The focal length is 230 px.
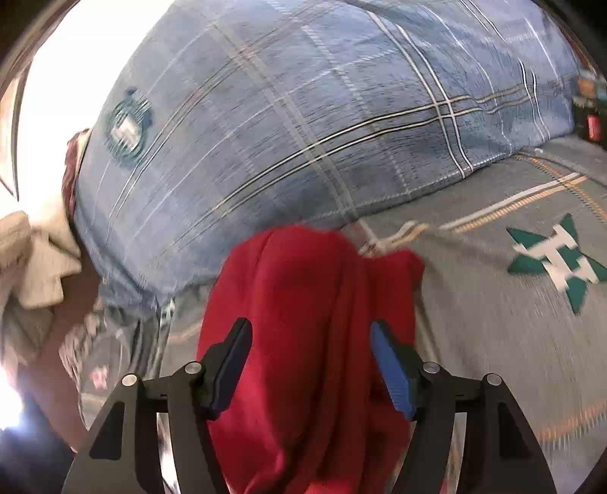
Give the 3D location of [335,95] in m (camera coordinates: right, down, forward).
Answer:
(0.027, -0.163, 0.191)

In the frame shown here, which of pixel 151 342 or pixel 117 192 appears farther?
pixel 151 342

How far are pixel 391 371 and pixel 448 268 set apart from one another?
11.8cm

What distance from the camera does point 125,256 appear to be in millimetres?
442

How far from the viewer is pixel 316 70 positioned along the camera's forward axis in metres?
0.18

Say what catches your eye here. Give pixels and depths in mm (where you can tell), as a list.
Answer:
- red garment (304, 342)
- grey patterned bedspread (512, 342)
- blue plaid pillow (304, 125): 220 mm

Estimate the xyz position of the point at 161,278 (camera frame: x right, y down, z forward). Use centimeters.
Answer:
(-32.4, 4.3, 43.6)

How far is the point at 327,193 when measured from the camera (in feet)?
0.87

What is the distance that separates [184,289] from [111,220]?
254mm

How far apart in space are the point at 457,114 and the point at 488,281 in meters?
0.16

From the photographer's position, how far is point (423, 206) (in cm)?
22.0

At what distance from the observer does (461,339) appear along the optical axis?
12.3 centimetres

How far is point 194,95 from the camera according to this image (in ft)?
0.72

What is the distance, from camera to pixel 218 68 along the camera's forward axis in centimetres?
19.3

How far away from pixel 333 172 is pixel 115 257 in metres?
0.59

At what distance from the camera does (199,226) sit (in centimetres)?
33.3

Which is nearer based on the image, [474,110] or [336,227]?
[474,110]

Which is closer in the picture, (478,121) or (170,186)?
(478,121)
